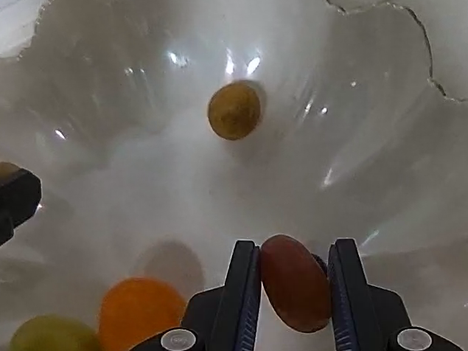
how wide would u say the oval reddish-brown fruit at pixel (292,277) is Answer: approximately 0.016 m
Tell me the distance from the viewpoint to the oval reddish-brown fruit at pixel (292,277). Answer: approximately 0.110 m
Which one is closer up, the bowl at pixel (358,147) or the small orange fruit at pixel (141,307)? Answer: the small orange fruit
